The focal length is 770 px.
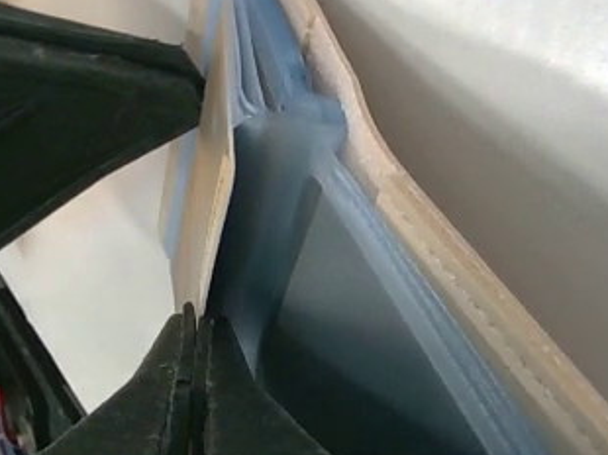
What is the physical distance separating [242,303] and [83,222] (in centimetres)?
16.9

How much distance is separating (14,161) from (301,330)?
0.257ft

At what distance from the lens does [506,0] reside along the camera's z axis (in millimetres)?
114

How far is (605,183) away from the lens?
0.352ft

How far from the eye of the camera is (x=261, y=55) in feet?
0.480

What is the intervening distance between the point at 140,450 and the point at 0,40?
0.356 ft

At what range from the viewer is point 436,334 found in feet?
0.356

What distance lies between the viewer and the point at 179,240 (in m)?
0.191

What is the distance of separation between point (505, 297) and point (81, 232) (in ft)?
0.761

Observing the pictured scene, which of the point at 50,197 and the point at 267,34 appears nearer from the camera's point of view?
the point at 267,34

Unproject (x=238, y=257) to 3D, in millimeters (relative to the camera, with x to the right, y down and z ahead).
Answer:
(-13, 6, 148)

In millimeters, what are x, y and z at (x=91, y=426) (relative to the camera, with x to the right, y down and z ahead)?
(-26, 24, 90)

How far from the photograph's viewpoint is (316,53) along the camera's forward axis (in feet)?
0.460

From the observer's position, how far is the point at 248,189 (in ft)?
0.467

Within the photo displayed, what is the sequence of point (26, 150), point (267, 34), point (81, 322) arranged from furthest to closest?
1. point (81, 322)
2. point (26, 150)
3. point (267, 34)

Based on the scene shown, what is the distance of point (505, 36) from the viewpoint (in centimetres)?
11.5

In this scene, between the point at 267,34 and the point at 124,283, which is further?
the point at 124,283

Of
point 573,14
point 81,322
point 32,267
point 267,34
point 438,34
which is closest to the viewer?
point 573,14

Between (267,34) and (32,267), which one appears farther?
(32,267)

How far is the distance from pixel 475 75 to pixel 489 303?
37 millimetres

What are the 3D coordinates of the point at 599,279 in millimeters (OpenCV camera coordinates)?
(41, 7, 111)

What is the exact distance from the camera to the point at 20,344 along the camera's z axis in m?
0.460
